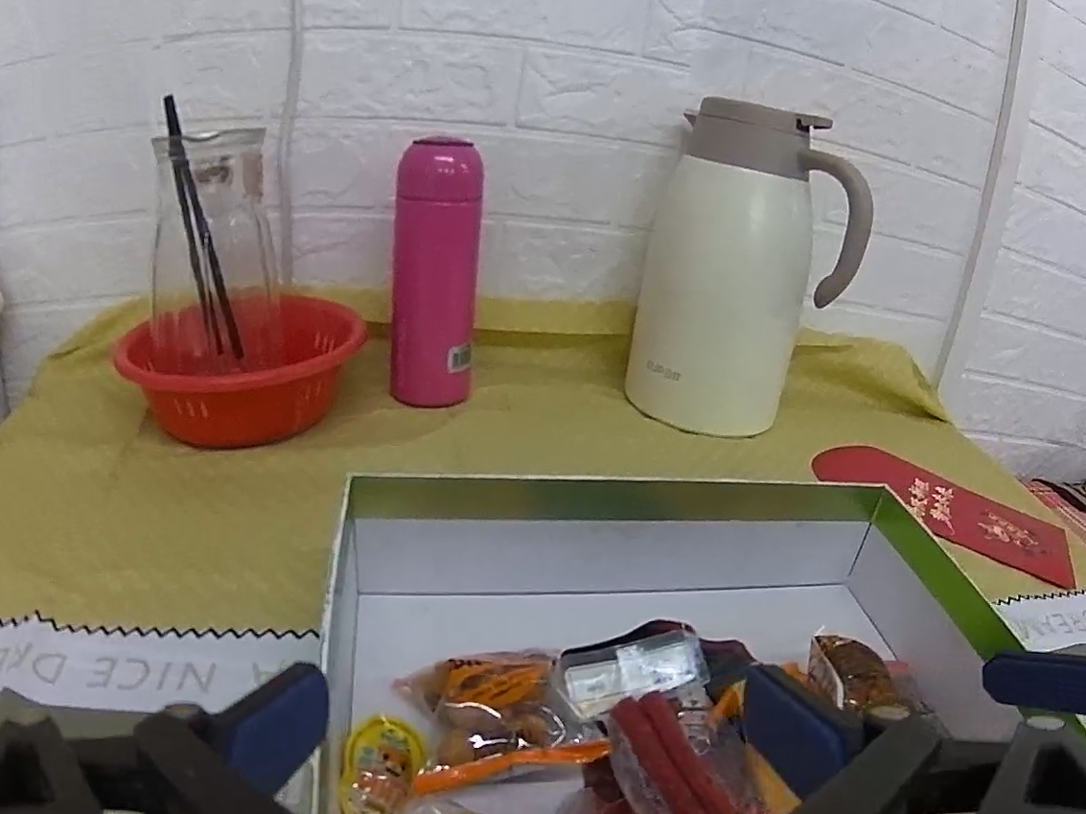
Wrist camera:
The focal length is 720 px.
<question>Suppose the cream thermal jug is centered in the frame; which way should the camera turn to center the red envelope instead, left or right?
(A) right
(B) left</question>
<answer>(A)</answer>
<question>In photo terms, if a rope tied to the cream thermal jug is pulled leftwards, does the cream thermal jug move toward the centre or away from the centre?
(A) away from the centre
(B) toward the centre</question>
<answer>(B)</answer>
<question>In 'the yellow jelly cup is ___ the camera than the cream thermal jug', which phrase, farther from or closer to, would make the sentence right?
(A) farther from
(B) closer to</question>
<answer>(B)</answer>
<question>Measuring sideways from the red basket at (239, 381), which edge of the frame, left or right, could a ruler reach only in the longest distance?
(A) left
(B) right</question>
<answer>(B)</answer>
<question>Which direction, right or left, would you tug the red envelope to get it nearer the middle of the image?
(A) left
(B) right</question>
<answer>(A)</answer>
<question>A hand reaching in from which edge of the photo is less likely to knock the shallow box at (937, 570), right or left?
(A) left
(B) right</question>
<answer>(A)</answer>
